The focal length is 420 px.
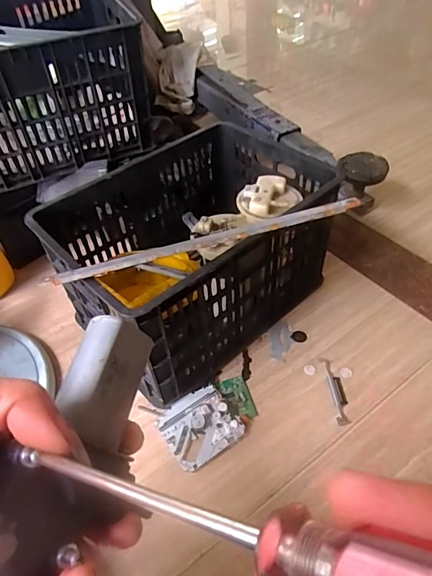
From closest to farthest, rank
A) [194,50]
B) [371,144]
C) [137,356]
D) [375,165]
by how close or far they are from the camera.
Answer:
[137,356] < [375,165] < [371,144] < [194,50]

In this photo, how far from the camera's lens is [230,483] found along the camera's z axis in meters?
0.667

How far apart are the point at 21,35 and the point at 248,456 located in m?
0.874

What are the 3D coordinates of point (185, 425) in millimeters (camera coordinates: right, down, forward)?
(-53, 239, 732)

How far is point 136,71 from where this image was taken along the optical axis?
85.9cm

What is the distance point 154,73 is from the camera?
157.2cm

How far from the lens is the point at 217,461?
2.284ft

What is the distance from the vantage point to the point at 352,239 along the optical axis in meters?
1.046

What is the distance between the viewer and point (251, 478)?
2.215ft

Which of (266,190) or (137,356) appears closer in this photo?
(137,356)

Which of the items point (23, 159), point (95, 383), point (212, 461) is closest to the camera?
point (95, 383)

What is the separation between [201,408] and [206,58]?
53.02 inches

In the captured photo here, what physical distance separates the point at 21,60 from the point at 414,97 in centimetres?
143.9

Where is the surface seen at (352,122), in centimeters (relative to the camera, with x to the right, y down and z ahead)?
(49.3, -59.6, 151.7)

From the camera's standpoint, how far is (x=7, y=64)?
721 mm

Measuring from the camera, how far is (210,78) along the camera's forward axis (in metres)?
1.533

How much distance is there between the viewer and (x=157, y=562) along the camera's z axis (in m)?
0.596

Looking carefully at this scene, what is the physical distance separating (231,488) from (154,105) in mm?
1313

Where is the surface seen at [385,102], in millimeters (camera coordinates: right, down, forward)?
(642, -701, 1592)

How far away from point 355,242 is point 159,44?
1.230 metres

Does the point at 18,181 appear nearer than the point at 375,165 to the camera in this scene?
Yes

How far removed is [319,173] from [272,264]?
204 mm

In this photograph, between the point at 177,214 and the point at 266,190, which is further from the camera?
the point at 177,214
